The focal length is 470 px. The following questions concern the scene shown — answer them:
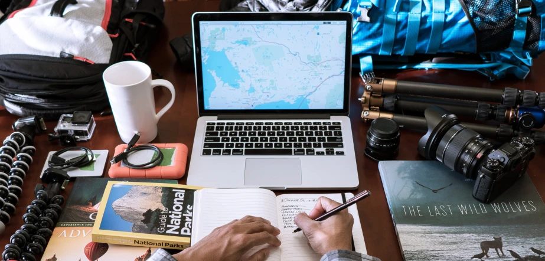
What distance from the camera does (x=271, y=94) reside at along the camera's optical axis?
1121 millimetres

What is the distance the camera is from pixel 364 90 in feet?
4.00

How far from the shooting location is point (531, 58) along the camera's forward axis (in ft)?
4.12

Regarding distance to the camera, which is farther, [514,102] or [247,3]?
[247,3]

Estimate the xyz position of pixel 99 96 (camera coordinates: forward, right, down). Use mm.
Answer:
(1178, -438, -86)

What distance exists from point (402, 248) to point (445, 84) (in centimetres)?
50

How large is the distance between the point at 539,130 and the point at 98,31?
115 centimetres

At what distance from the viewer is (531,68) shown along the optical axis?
1344 mm

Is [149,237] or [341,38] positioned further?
[341,38]

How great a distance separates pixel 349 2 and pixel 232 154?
0.54m

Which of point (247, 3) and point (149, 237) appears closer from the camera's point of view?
point (149, 237)

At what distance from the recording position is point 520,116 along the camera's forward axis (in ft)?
3.53

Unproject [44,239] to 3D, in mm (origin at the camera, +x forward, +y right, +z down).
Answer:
(881, -432, 206)

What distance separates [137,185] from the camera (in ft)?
3.16

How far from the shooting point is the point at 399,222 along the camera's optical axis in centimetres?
92

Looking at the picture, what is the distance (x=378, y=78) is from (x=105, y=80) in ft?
2.11

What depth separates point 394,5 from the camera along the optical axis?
1219 millimetres

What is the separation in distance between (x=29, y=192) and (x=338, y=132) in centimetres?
70

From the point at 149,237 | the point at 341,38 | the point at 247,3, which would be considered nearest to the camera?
the point at 149,237

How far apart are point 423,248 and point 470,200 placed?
0.18 m

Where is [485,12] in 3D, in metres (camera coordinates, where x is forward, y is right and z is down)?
(1.19, 0.55, -0.30)

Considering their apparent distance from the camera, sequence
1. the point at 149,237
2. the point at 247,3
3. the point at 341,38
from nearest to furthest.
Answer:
1. the point at 149,237
2. the point at 341,38
3. the point at 247,3

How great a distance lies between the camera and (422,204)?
3.13ft
